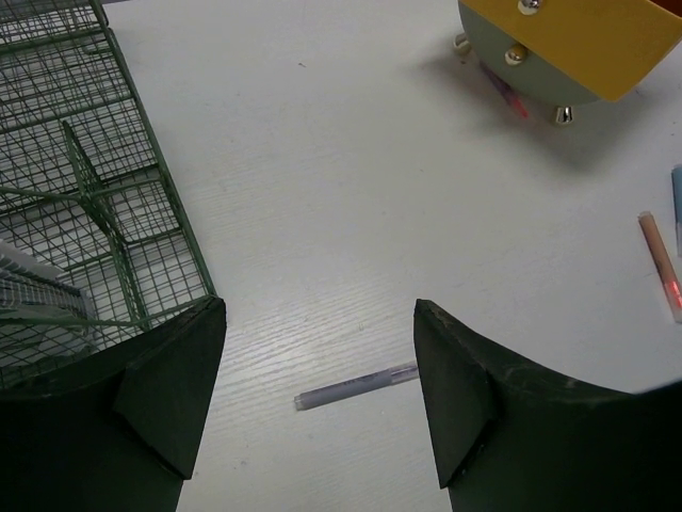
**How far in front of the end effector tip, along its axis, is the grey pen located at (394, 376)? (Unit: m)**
approximately 0.067 meters

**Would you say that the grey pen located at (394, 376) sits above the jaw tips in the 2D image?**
no

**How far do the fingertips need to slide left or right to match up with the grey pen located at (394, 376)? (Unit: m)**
right 0.057 meters

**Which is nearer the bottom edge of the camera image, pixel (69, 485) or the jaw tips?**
pixel (69, 485)

